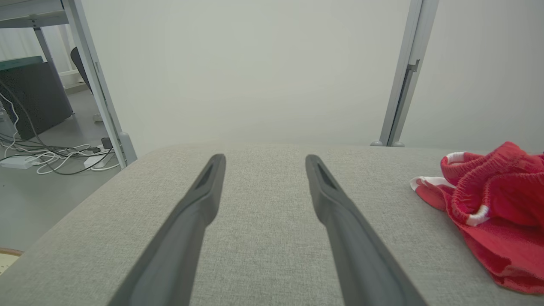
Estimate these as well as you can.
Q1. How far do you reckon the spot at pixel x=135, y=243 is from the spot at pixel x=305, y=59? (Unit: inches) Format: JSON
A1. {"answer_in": 23.5}

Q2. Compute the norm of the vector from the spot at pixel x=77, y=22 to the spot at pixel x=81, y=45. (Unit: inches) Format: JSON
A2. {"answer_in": 3.0}

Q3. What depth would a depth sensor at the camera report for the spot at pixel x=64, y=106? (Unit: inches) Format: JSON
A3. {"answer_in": 65.2}

